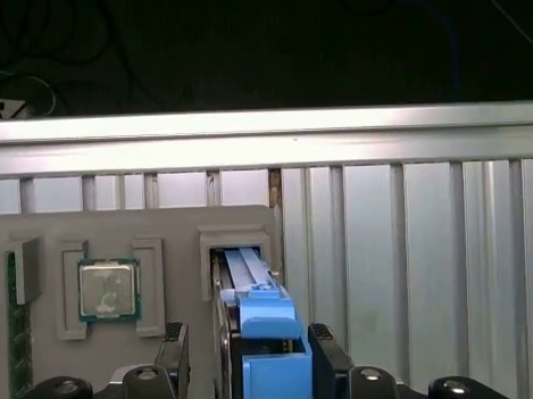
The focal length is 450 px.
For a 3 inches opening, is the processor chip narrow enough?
yes
